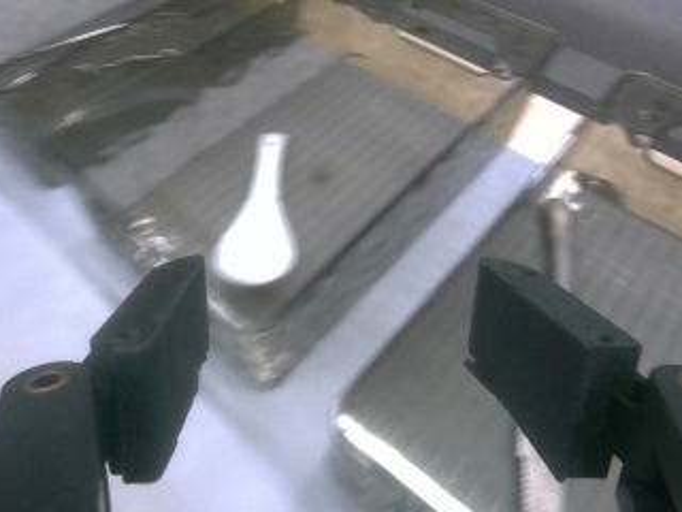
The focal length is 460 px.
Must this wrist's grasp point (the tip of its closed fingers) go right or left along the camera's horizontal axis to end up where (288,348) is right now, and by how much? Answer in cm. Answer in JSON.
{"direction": "left", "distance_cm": 2.2}

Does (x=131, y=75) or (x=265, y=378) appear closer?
(x=265, y=378)

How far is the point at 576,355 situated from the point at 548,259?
0.231 m

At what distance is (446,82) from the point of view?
352 mm

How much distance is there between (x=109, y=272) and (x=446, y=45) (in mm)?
273

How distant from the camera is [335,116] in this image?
34.2 centimetres

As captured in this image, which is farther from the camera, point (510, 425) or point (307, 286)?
point (510, 425)

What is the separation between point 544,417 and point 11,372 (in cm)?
24.9

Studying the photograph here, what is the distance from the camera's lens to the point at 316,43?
1.239 ft

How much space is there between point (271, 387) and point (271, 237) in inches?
3.25

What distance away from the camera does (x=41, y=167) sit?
0.273 meters

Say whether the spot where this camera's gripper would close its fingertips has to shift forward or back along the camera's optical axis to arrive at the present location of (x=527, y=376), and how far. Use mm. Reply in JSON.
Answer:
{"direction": "back", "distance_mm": 28}

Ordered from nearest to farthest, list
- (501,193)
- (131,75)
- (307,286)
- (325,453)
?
(307,286) < (325,453) < (131,75) < (501,193)

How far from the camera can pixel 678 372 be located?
0.230 feet

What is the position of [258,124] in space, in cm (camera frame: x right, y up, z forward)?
(-6.0, 9.5, 33.0)

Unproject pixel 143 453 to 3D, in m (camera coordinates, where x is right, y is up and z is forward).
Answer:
(-0.030, -0.030, 0.067)

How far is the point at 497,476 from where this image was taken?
219 millimetres

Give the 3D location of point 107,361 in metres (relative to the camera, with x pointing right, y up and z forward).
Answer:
(-0.033, -0.015, 0.063)

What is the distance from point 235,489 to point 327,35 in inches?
13.25

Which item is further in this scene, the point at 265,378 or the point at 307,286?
the point at 265,378

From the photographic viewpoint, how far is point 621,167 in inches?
12.23

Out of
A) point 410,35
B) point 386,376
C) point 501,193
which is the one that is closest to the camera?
point 386,376

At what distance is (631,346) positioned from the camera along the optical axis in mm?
70

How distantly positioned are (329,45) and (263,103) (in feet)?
0.279

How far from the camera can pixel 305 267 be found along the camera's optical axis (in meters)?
0.269

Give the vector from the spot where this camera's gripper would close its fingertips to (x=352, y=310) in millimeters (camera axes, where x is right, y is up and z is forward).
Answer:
(8, -24, 146)

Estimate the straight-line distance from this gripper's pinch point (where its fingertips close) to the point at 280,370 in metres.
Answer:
0.121
